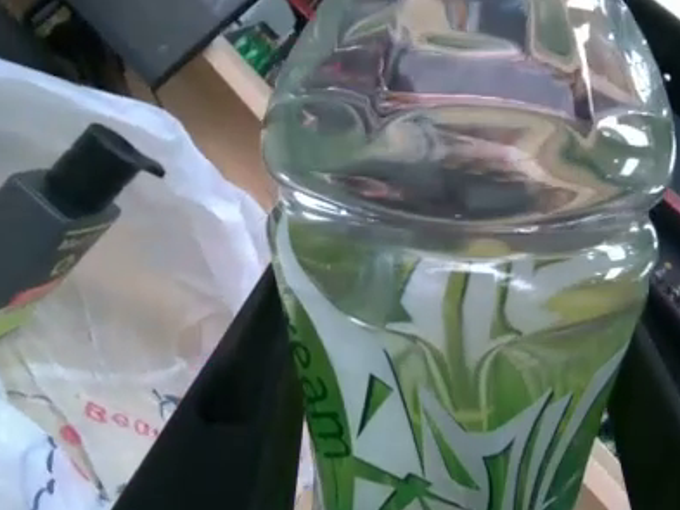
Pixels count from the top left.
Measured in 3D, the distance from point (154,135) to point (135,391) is 16.3cm.
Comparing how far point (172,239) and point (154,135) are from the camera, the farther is point (172,239).
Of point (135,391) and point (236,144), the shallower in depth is point (135,391).
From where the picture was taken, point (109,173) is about 29.1cm away.
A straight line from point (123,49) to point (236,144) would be 15.4cm long.
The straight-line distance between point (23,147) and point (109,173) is 5.0cm.
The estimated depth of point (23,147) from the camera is 30.5cm.
